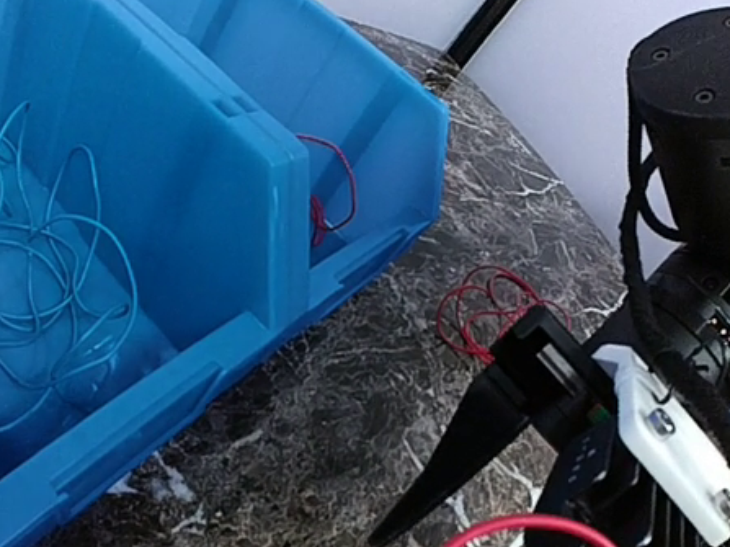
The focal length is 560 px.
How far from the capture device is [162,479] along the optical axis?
204mm

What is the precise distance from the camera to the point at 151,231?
223 mm

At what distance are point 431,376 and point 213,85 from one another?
0.686 ft

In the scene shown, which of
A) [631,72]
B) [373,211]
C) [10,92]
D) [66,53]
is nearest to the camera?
[631,72]

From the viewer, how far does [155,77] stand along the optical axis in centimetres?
19.4

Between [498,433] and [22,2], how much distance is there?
285mm

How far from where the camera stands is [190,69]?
0.638ft

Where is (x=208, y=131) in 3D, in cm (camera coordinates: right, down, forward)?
(-5.5, -5.1, 19.0)

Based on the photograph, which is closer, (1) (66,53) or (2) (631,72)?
(2) (631,72)

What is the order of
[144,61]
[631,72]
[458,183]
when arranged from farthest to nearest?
[458,183] > [144,61] > [631,72]

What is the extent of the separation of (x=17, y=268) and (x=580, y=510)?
0.797 ft

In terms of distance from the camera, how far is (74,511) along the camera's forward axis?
15.4cm

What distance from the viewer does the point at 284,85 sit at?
345 millimetres

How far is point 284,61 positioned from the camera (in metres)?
0.339

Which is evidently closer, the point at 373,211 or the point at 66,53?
the point at 66,53

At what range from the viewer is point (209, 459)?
220mm

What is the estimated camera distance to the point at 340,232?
361 millimetres

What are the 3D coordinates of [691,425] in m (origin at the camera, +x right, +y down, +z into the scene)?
(0.075, 0.034, 0.110)

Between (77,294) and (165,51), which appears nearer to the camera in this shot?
(165,51)

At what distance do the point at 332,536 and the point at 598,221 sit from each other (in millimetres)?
668

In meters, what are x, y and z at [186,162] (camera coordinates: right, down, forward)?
(-0.066, -0.042, 0.200)

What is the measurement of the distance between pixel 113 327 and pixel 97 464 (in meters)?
0.097

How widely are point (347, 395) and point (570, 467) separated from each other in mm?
184
